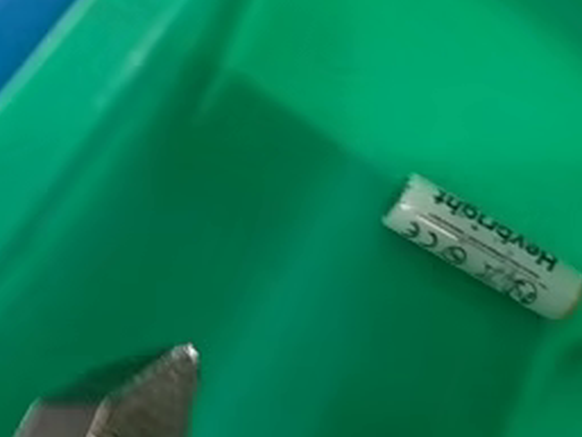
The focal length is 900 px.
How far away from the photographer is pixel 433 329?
212mm

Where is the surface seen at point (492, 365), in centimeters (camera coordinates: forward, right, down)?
(21.4, 4.9, 3.6)

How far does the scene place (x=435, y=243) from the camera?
8.34 inches

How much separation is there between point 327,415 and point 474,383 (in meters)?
0.039

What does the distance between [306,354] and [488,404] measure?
4.7 centimetres

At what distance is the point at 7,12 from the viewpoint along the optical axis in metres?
0.119

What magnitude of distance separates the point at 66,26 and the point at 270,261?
0.098 m

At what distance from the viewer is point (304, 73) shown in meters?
0.206

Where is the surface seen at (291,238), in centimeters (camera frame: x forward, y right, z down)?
(20.7, 0.0, 0.5)

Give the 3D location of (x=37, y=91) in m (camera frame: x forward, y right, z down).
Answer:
(0.110, -0.030, -0.015)

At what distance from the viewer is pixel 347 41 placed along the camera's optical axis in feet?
0.626

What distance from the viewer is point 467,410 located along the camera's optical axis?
0.207 m

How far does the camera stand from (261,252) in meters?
0.204

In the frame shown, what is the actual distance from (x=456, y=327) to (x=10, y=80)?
13.2 cm

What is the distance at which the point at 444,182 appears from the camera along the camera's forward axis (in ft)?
0.708

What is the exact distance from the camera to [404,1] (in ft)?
0.565

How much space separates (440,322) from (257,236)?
4.9 centimetres
